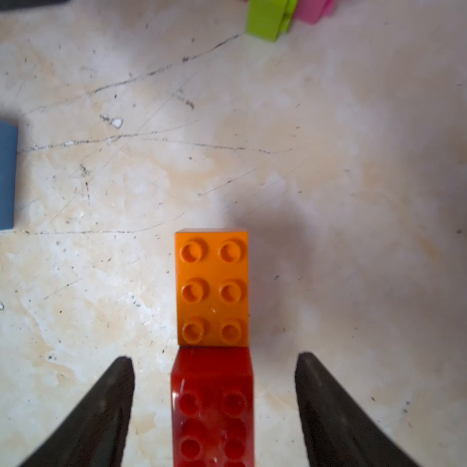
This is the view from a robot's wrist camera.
By my estimate, the orange block at (209, 251) is 0.11 meters from the camera.
In reality, the orange block at (209, 251) is 0.03 meters wide.
The longest visible dimension of the orange block at (209, 251) is 0.05 meters.
